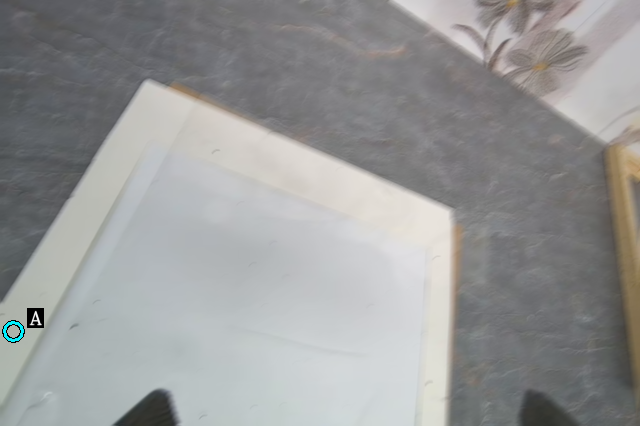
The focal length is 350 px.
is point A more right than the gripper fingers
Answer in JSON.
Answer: {"value": false}
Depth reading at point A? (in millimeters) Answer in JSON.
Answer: {"value_mm": 196}
